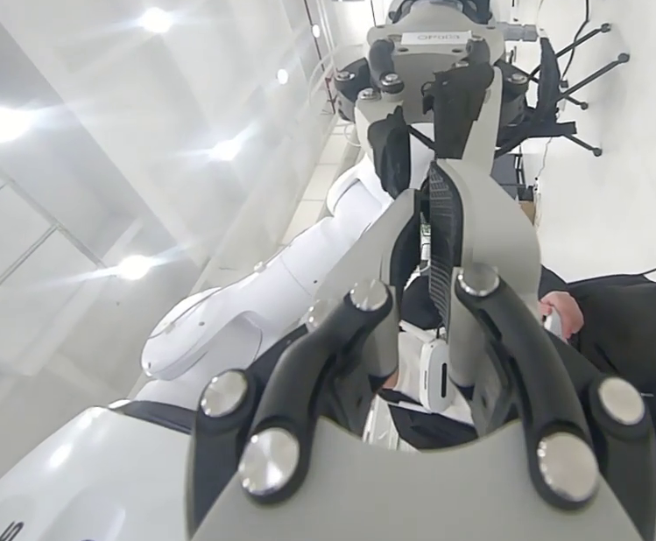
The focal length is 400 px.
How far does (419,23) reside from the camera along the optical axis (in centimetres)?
17.5

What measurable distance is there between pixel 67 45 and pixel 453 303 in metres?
3.939

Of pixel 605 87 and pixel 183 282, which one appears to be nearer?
pixel 605 87

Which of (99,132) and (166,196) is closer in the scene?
(99,132)

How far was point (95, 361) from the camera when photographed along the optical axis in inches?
156.44

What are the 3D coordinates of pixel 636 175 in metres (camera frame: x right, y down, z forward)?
(1.564, -0.457, 1.641)

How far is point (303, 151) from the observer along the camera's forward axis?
538.5 centimetres

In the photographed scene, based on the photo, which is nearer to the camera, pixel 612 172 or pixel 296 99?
pixel 612 172

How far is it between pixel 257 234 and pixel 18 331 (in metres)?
2.076

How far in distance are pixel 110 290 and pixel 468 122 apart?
416.5cm

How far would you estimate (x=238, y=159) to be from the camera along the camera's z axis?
458.2 centimetres

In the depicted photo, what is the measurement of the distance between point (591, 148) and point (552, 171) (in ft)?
3.491

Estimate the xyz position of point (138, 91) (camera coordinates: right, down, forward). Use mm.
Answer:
(-1575, -1562, 3560)

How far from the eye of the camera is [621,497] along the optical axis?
0.054m

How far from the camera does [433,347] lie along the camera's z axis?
36.19 inches

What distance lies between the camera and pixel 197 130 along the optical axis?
407.6 cm

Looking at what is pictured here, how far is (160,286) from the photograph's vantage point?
4217 millimetres

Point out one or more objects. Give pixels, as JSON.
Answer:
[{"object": "zip tie", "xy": [412, 132]}]
